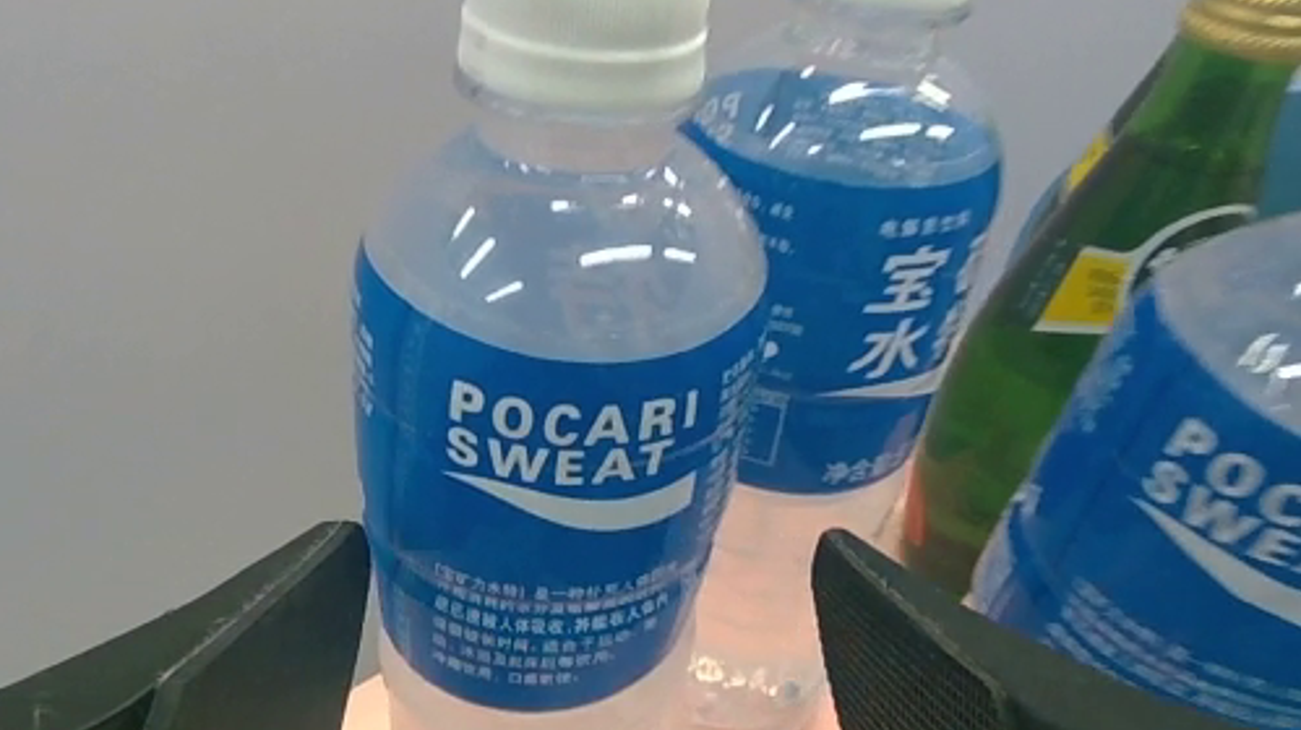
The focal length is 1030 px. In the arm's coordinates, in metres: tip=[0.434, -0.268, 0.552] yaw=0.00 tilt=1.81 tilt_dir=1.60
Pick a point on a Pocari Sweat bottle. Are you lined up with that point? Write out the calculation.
Pocari Sweat bottle: pixel (556, 298)
Where the gripper would land if lowered vertically: (582, 547)
Gap right in the image ≈ -0.008 m
Gap up in the image ≈ 0.002 m
Image right, in the arm's axes = (cos(yaw), sin(yaw)) = (cos(0.00), sin(0.00)) = (1.000, 0.000)
Image up, in the arm's axes = (-sin(yaw), cos(yaw)) = (0.000, 1.000)
Move = gap right × image right + gap up × image up = -0.008 × (1.000, 0.000) + 0.002 × (0.000, 1.000) = (-0.008, 0.002) m
Target = tip + move = (0.434, -0.268) + (-0.008, 0.002) = (0.426, -0.266) m
Length of the move = √((-0.008)² + 0.002²) = 0.008 m
Lined up (within 0.02 m)? 0.008 < 0.02, so yes
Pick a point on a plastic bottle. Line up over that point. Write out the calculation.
Plastic bottle: pixel (1224, 533)
Where the gripper would land if lowered vertically: (582, 547)
Gap right in the image ≈ 0.083 m
Gap up in the image ≈ -0.010 m
Image right, in the arm's axes = (cos(yaw), sin(yaw)) = (cos(0.00), sin(0.00)) = (1.000, 0.000)
Image up, in the arm's axes = (-sin(yaw), cos(yaw)) = (0.000, 1.000)
Move = gap right × image right + gap up × image up = 0.083 × (1.000, 0.000) + (-0.010) × (0.000, 1.000) = (0.083, -0.010) m
Target = tip + move = (0.434, -0.268) + (0.083, -0.010) = (0.517, -0.278) m
Length of the move = √(0.083² + (-0.010)²) = 0.084 m
Lined up before moving (within 0.02 m)? 0.084 ≥ 0.02, so no
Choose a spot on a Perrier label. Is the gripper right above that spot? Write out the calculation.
Perrier label: pixel (1177, 178)
Where the gripper would land if lowered vertically: (582, 547)
Gap right in the image ≈ 0.133 m
Gap up in the image ≈ 0.112 m
Image right, in the arm's axes = (cos(yaw), sin(yaw)) = (cos(0.00), sin(0.00)) = (1.000, 0.000)
Image up, in the arm's axes = (-sin(yaw), cos(yaw)) = (0.000, 1.000)
Move = gap right × image right + gap up × image up = 0.133 × (1.000, 0.000) + 0.112 × (0.000, 1.000) = (0.133, 0.112) m
Target = tip + move = (0.434, -0.268) + (0.133, 0.112) = (0.567, -0.156) m
Length of the move = √(0.133² + 0.112²) = 0.174 m
Lined up (within 0.02 m)? 0.174 ≥ 0.02, so no
